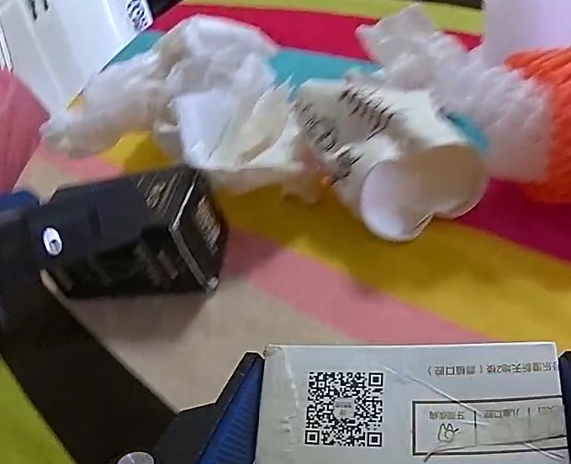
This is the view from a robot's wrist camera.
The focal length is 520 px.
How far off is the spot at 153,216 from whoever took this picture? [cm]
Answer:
19.6
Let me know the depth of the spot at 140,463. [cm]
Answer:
7.9
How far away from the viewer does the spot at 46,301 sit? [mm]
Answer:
243
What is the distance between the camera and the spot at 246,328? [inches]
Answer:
7.8
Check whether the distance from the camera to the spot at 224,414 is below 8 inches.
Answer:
Yes
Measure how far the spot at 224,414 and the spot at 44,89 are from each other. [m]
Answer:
1.892
